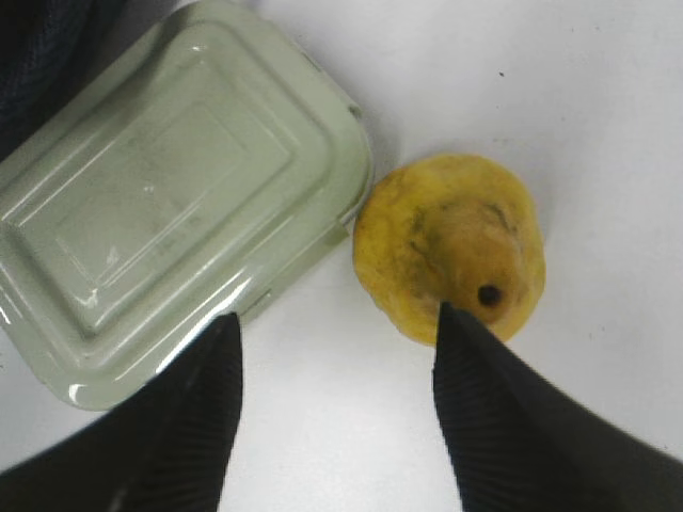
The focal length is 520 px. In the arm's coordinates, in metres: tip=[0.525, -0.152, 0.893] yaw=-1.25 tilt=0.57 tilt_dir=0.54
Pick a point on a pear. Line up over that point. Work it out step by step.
Pear: pixel (448, 240)
Where the gripper would land: (367, 325)
Offset right in the picture ~ 0.029 m
Offset up in the picture ~ 0.028 m
Picture right, in the arm's axes = (cos(yaw), sin(yaw)) = (cos(-1.25), sin(-1.25)) = (0.315, -0.949)
Picture up, in the arm's axes = (-sin(yaw), cos(yaw)) = (0.949, 0.315)
Move = offset right * picture right + offset up * picture up = 0.029 * (0.315, -0.949) + 0.028 * (0.949, 0.315) = (0.036, -0.019) m
New position = tip + move = (0.525, -0.152) + (0.036, -0.019) = (0.561, -0.171) m
Distance to move = sqrt(0.036**2 + (-0.019)**2) = 0.041 m
Already lined up (within 0.02 m)? 0.041 >= 0.02, so no
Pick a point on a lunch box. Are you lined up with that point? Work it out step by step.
Lunch box: pixel (172, 204)
Where the gripper would land: (367, 325)
Offset right in the picture ~ -0.062 m
Offset up in the picture ~ 0.044 m
Picture right, in the arm's axes = (cos(yaw), sin(yaw)) = (cos(-1.25), sin(-1.25)) = (0.315, -0.949)
Picture up, in the arm's axes = (-sin(yaw), cos(yaw)) = (0.949, 0.315)
Move = offset right * picture right + offset up * picture up = -0.062 * (0.315, -0.949) + 0.044 * (0.949, 0.315) = (0.022, 0.073) m
New position = tip + move = (0.525, -0.152) + (0.022, 0.073) = (0.547, -0.079) m
Distance to move = sqrt(0.022**2 + 0.073**2) = 0.076 m
Lined up (within 0.02 m)? 0.076 >= 0.02, so no
